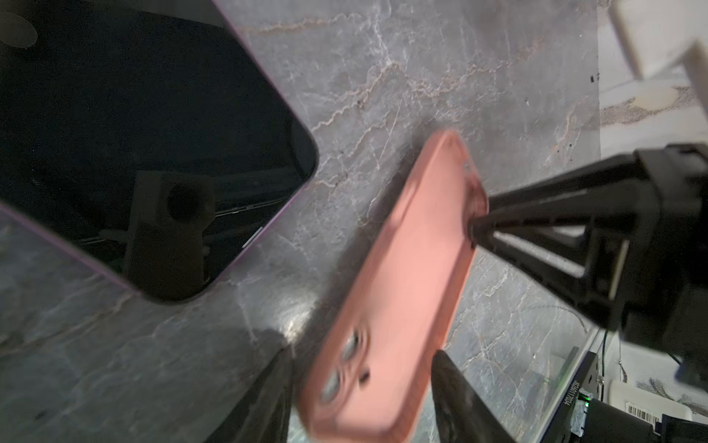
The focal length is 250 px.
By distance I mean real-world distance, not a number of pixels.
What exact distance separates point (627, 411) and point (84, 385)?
0.650 metres

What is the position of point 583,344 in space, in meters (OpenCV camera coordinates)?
(0.318, 0.170, 0.356)

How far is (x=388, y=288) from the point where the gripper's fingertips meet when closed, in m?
0.039

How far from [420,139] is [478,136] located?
0.208 ft

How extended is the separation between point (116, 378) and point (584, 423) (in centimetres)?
42.7

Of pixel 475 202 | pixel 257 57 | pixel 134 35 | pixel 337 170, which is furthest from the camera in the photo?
pixel 475 202

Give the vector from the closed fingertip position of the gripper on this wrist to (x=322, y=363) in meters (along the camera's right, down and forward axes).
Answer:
(-0.016, 0.006, 0.010)

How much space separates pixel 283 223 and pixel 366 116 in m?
0.063

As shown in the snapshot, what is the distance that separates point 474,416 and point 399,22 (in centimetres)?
16.1

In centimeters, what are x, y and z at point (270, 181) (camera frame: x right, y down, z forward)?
(-3.3, -1.2, 8.8)

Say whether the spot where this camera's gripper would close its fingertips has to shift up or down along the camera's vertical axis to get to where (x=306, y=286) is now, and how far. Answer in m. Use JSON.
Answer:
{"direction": "up", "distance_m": 0.024}

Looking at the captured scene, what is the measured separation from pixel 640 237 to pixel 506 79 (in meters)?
0.157

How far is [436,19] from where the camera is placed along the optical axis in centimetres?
15.0

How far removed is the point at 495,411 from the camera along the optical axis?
0.666ft

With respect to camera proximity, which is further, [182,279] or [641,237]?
[641,237]

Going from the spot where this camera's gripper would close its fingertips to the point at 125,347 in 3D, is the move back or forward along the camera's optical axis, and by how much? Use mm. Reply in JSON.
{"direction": "back", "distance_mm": 23}

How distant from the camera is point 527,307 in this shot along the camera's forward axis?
0.238m

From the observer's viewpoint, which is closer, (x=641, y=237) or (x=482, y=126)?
(x=641, y=237)

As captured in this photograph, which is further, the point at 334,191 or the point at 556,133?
the point at 556,133

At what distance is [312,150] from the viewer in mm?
96

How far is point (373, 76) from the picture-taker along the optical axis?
123mm

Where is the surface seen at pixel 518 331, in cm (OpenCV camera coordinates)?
(14.2, 9.6, 22.6)

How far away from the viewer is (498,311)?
0.203m

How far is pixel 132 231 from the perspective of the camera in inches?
2.66

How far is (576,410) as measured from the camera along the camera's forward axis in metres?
0.290

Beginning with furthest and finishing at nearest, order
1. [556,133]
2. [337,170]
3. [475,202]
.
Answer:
[556,133] → [475,202] → [337,170]

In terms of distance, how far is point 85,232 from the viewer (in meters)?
0.062
